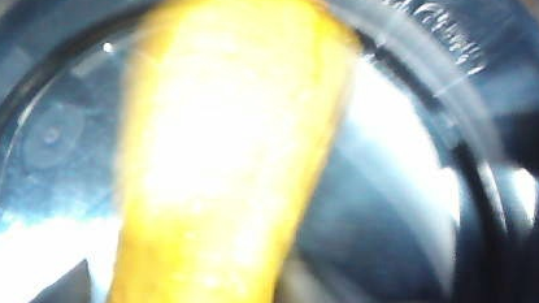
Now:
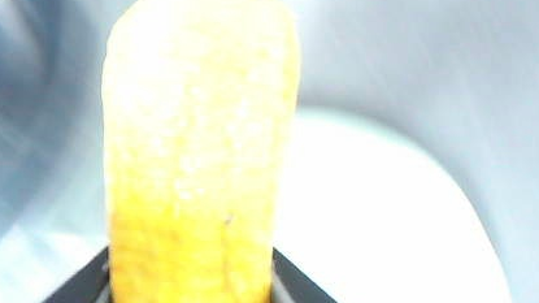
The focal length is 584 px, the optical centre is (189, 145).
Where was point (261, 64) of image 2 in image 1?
moved
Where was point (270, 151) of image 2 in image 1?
moved
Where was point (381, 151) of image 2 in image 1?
out of view
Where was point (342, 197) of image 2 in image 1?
out of view
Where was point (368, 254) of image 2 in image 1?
out of view
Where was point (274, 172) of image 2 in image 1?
moved
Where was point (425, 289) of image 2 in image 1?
out of view
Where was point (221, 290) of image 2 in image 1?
moved
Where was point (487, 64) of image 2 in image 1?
out of view
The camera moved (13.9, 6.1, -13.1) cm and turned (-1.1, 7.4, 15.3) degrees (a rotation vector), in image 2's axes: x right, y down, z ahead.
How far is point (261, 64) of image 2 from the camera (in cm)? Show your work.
Match in image 1: it moved, so can't triangulate
Depth ≈ 10.2 cm
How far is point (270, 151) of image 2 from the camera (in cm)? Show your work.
Match in image 1: it moved, so can't triangulate
Depth ≈ 10.3 cm
